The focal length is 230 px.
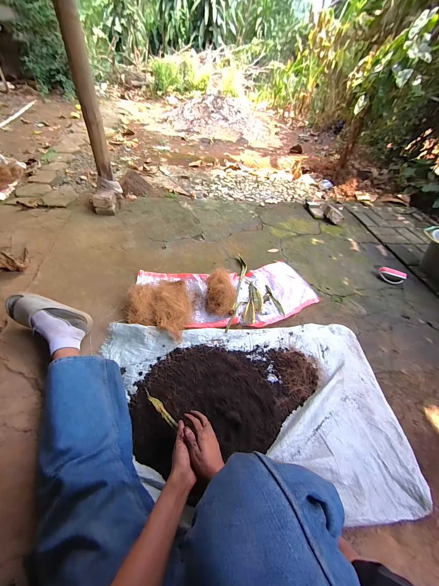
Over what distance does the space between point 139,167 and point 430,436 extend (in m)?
2.55

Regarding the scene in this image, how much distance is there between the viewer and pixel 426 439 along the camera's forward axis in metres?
0.69

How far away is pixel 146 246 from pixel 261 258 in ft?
2.02

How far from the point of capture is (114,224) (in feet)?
4.46

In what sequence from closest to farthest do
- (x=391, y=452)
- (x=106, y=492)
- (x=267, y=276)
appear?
(x=106, y=492)
(x=391, y=452)
(x=267, y=276)

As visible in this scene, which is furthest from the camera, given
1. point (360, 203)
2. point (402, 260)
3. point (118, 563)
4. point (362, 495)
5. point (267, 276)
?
point (360, 203)

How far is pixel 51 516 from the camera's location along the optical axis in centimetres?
41.3

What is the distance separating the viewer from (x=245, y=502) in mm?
188

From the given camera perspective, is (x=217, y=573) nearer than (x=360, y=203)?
Yes

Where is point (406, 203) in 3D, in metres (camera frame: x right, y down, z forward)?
(1.714, -0.821, 2.139)

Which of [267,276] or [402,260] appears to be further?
[402,260]

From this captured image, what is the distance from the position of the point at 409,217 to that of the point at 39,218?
276.5cm

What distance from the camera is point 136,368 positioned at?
74.4 centimetres

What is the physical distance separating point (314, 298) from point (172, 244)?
77.4 centimetres

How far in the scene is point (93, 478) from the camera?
0.45m

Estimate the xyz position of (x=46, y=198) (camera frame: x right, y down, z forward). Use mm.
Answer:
(-1101, -598, 1480)

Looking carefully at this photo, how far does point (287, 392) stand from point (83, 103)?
1597 millimetres

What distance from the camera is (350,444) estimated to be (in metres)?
0.66

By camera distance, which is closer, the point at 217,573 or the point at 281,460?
the point at 217,573

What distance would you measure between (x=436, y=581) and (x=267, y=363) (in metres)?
0.57

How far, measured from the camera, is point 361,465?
0.62m

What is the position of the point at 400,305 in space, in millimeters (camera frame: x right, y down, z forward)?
(873, 62, 1124)

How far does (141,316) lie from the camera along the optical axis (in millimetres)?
808
